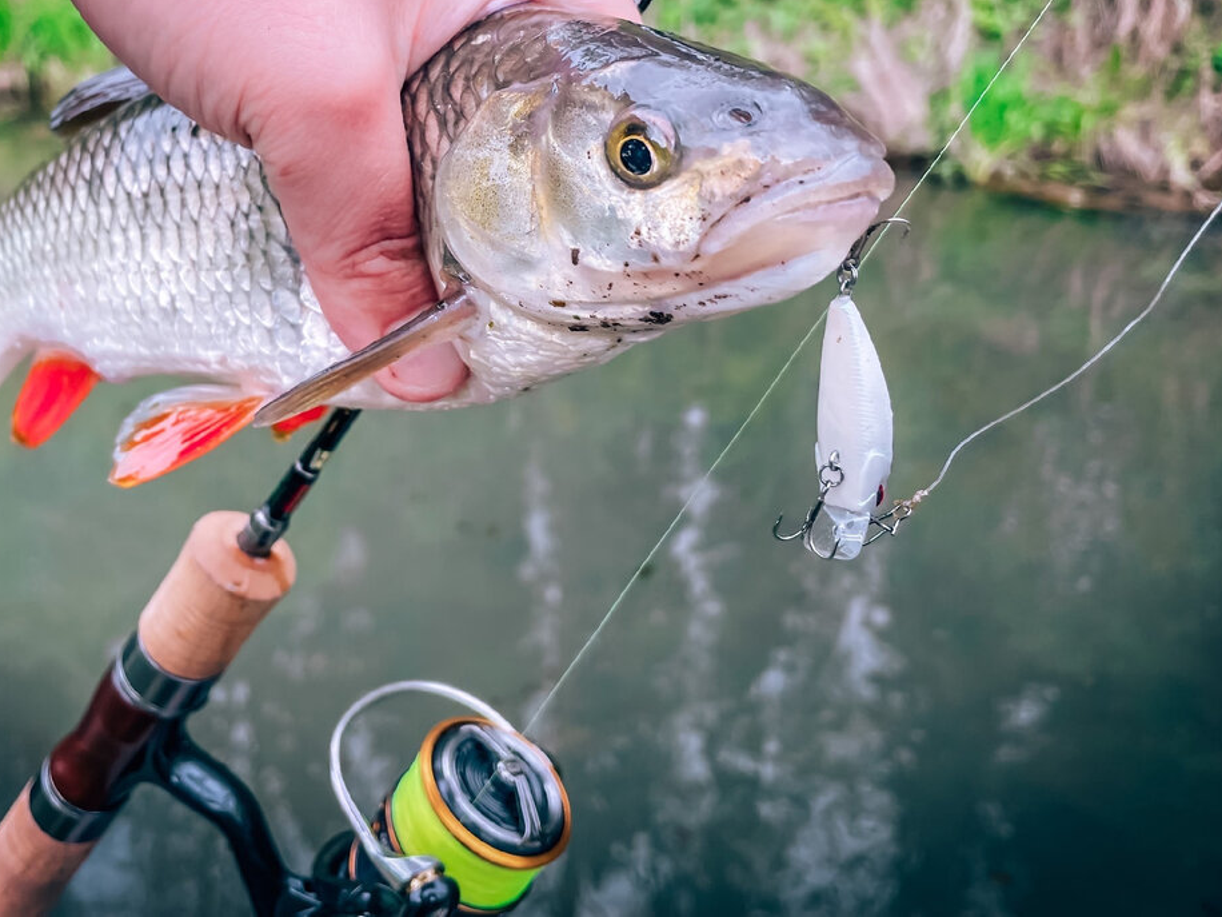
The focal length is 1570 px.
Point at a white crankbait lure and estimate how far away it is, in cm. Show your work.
Position in the image: (850, 429)
Opposite edges: (843, 557), (869, 227)
Size in the image = sqrt((869 - 843)**2 + (557 - 227)**2) = 331 px
Physical size ~ 5.6 cm
Depth = focal length * physical size / size in the image = 1570 * 5.6 / 331 = 26.6 cm
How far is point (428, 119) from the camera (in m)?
0.29
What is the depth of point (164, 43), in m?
0.26
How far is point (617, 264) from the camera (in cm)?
25.4
